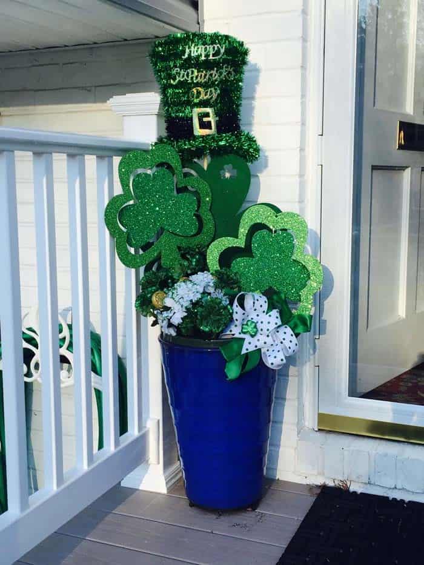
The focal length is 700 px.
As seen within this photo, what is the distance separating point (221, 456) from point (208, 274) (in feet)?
1.90

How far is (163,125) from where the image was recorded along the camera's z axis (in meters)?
2.41

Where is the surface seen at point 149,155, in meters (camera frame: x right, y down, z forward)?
(-0.20, -0.40, 2.21)

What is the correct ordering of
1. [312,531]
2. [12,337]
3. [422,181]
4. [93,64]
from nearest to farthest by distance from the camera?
[12,337]
[312,531]
[422,181]
[93,64]

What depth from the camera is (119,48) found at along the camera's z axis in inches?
116

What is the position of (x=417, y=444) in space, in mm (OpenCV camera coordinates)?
(708, 557, 2406)

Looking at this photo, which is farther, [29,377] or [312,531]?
[29,377]

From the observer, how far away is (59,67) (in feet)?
10.1

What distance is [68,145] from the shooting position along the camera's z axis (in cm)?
195

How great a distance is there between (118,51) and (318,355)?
1.52m

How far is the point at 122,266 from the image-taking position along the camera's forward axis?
2.98 metres

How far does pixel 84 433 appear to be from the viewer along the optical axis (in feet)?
6.97

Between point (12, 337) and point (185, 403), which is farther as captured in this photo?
point (185, 403)

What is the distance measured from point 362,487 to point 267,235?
0.97 metres

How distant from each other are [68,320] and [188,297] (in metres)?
1.10

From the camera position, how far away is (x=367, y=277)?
256 cm

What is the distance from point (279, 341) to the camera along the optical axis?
216cm

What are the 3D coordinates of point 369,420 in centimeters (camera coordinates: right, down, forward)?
(56, 49, 248)

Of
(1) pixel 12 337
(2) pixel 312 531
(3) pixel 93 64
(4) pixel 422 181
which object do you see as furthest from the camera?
(3) pixel 93 64

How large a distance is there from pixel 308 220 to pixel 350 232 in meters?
0.15

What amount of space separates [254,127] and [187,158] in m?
0.31

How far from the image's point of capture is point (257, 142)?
2.46 m
